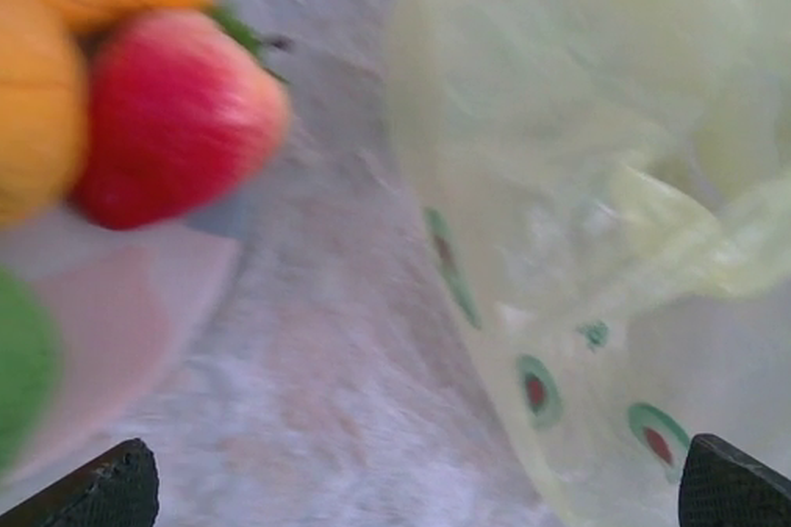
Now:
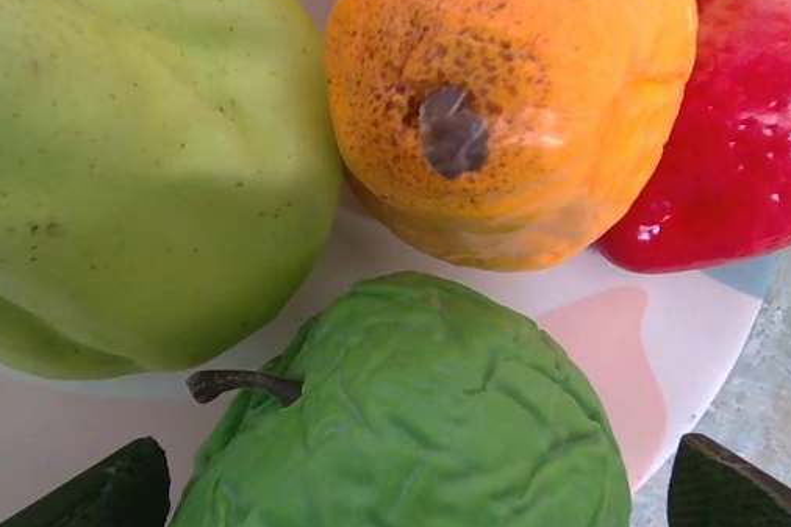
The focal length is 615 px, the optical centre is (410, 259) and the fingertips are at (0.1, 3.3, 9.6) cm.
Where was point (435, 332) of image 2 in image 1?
out of view
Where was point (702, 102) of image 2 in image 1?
[114, 106]
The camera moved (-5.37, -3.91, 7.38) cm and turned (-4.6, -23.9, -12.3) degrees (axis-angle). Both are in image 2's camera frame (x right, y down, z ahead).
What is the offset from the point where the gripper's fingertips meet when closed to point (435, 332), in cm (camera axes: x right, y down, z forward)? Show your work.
In image 1: out of view, so can't triangulate
Depth ≈ 8.3 cm
Right of the camera = (x − centre x) × depth ÷ focal length = (435 − 410) × 8.3 ÷ 615 = 0.3 cm
Down from the camera = (y − centre y) × depth ÷ focal length = (332 − 259) × 8.3 ÷ 615 = 1.0 cm
From the fingertips = (right, down, depth) − fingertips = (0.3, 1.0, 8.3) − (0.1, 3.3, 9.6) = (0.2, -2.3, -1.3) cm
Between the fingers? no
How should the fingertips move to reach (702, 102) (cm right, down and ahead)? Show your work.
In image 1: (114, 106)
Lens distortion: small
Without the rotation = (114, 106) rotated by (4.6, 23.9, 12.3) degrees = (426, 39)
Shift in x = 426 − 702 = -276 px
Pixels from centre = 426 − 410 = 16 px
Depth = (focal length × move right − pixels from centre × move ahead) ÷ shift = (615 × (-5.37) − 16 × 7.38) ÷ (-276) = (-3302.55 − 118.08) ÷ (-276) = -3420.63 ÷ (-276) = 12.4 cm
Right of the camera = (x − centre x) × depth ÷ focal length = (702 − 410) × 12.4 ÷ 615 = 5.9 cm
Down from the camera = (y − centre y) × depth ÷ focal length = (102 − 259) × 12.4 ÷ 615 = -3.2 cm
From the fingertips = (right, down, depth) − fingertips = (5.9, -3.2, 12.4) − (0.1, 3.3, 9.6) = (5.8, -6.5, 2.8) cm
Between the fingers? no
